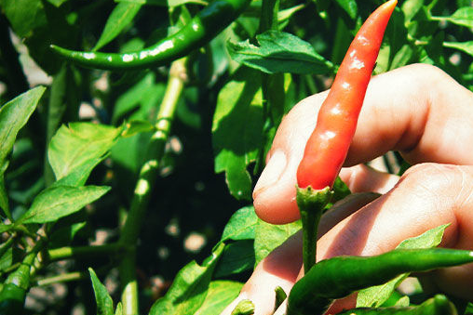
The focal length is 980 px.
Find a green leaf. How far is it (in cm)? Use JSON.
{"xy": [238, 130], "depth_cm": 29.8}
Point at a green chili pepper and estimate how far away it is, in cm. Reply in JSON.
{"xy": [355, 280], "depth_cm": 22.0}
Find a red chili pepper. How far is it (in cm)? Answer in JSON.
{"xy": [344, 105], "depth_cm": 25.4}
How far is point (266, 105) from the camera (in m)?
0.296
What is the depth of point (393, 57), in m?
0.300
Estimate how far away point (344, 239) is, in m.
0.278
